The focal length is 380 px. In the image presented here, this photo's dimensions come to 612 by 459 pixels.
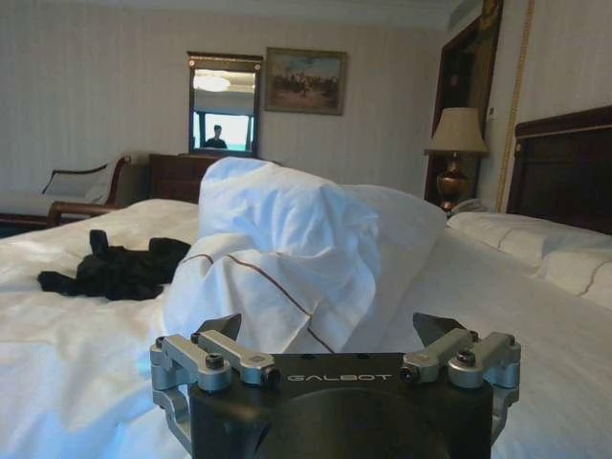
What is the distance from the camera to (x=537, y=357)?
649 mm

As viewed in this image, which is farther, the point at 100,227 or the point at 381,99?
the point at 381,99

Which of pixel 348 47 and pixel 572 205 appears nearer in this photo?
pixel 572 205

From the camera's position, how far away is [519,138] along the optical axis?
214.8 centimetres

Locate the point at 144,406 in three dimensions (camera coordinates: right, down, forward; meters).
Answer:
(-0.188, 0.198, 0.429)

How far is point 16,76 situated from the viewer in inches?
147.74

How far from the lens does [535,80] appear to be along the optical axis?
215.7 centimetres

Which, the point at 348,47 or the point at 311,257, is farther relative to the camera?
the point at 348,47

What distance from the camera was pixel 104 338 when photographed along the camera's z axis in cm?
53.7

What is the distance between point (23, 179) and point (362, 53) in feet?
12.341

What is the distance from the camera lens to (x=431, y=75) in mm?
3782

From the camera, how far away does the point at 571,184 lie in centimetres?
175.9

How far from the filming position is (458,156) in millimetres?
2670

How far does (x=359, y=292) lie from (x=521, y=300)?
0.611m

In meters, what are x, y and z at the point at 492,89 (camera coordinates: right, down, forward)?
(1.307, -1.027, 2.653)

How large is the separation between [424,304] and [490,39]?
2.619m

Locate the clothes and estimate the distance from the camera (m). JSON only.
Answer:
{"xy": [116, 272], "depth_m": 0.741}

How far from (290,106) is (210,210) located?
340.2cm
